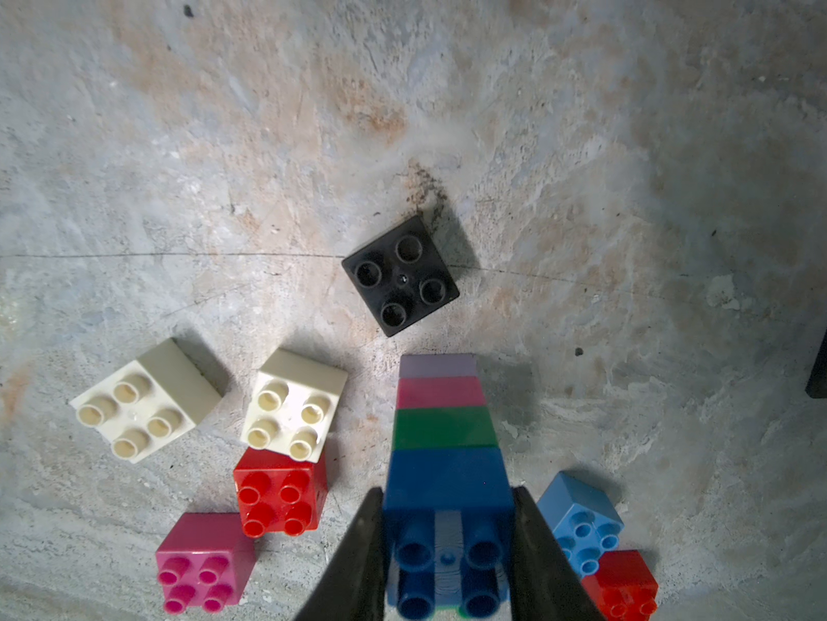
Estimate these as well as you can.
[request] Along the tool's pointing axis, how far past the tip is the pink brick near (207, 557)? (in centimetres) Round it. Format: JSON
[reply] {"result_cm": 3}
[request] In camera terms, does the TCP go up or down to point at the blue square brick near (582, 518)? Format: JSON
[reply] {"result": "down"}
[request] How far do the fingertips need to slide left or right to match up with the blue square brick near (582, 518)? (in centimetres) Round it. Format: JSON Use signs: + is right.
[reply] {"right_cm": 6}
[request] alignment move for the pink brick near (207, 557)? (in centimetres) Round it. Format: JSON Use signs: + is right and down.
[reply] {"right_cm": -10, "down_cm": 7}
